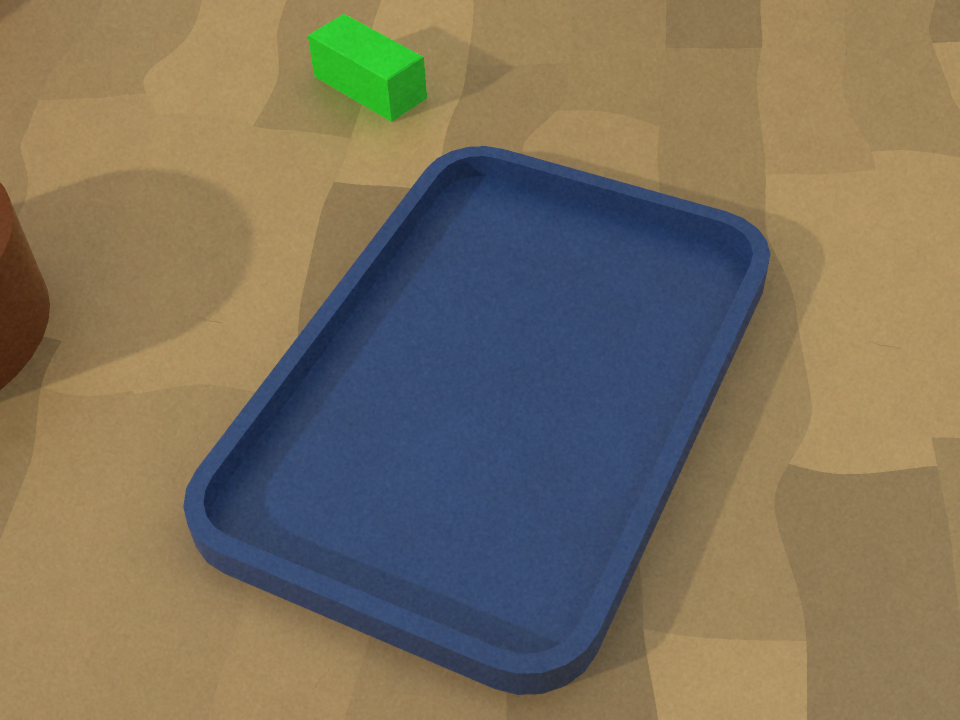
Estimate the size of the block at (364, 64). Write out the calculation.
Actual size ≈ 6.2 cm
Opposite edges: (311, 33), (425, 99)
Size in pixels = √((425 - 311)² + (99 - 33)²) = 132 px
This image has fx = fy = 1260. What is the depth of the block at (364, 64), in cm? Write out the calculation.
Distance = focal length · actual size / size in pixels = 1260 · 6.2 / 132 = 59.2 cm
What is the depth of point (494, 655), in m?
0.386
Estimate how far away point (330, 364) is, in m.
0.482
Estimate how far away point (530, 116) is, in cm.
58.2
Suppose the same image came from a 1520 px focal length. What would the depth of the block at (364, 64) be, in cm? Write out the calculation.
Distance = focal length · actual size / size in pixels = 1520 · 6.2 / 132 = 71.4 cm
